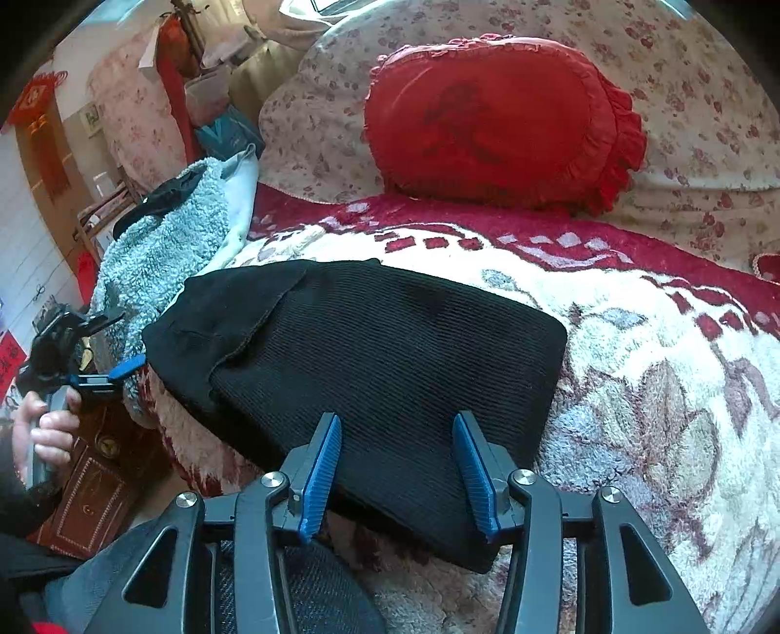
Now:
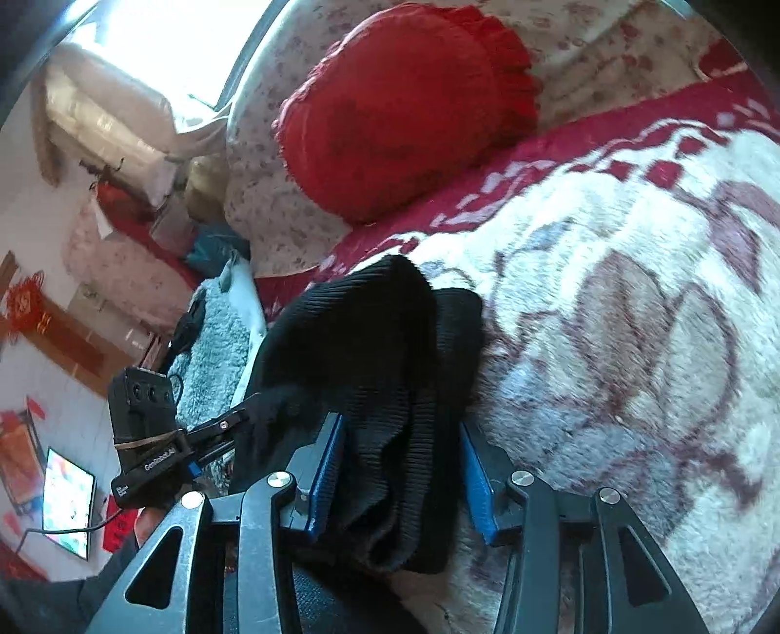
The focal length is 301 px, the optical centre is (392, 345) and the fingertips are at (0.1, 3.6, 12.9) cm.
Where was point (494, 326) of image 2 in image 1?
[567, 365]
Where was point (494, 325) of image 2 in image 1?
[567, 364]
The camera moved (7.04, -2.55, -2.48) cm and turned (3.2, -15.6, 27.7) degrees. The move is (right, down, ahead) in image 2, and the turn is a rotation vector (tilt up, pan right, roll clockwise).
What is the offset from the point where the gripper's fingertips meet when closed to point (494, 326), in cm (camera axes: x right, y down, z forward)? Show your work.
In image 1: (567, 365)
Lens distortion: too large to triangulate
Estimated depth ≈ 13.4 cm
Right of the camera ≈ 4.8 cm
Down from the camera ≈ -0.9 cm
From the fingertips = (right, down, depth) - fingertips = (4.8, -0.9, 13.4) - (0.1, 3.6, 12.9) = (4.7, -4.5, 0.5) cm
Between the fingers? no
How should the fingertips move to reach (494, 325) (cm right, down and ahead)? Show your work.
In image 1: (567, 364)
Lens distortion: too large to triangulate
Estimated depth ≈ 13.4 cm
Right of the camera ≈ 4.8 cm
Down from the camera ≈ -0.9 cm
From the fingertips = (right, down, depth) - fingertips = (4.8, -0.9, 13.4) - (0.1, 3.6, 12.9) = (4.7, -4.5, 0.5) cm
Between the fingers? no
